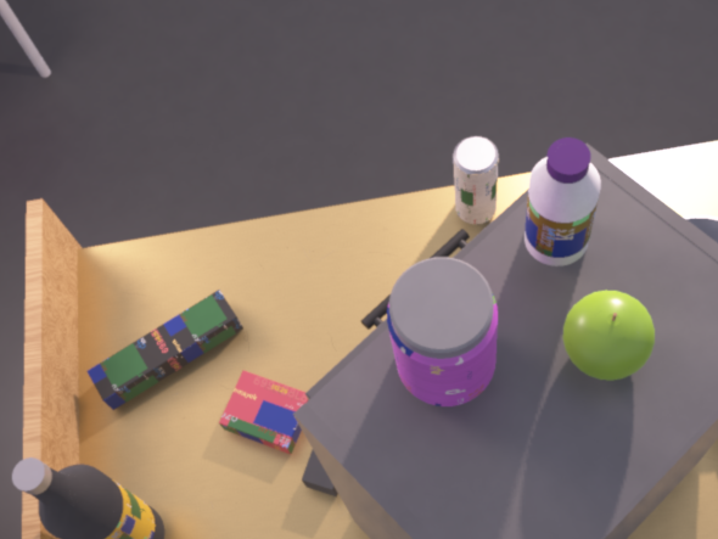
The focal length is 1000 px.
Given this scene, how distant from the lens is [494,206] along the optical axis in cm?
127.5

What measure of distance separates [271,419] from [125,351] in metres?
0.204

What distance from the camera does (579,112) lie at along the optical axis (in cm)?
243.1

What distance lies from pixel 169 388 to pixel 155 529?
0.184 m

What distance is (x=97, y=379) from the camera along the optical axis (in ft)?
4.001

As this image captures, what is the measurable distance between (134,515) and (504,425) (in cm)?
49.3

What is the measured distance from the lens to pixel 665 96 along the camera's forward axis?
7.952ft

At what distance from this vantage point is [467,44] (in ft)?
8.375

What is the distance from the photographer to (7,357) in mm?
2318

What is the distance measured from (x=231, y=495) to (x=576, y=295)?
56.4 cm

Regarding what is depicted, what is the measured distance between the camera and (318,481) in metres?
1.137

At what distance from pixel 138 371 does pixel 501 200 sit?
511 mm

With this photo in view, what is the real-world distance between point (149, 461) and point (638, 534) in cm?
57.6

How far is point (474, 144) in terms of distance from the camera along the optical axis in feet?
3.911

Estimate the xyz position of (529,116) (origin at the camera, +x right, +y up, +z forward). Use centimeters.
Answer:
(41.7, 37.4, 244.2)

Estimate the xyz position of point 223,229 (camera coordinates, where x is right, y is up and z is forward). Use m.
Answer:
(-0.180, 0.053, 1.334)

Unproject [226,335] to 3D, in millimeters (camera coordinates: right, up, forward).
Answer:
(-165, -82, 1256)

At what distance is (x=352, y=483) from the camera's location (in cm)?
79.2
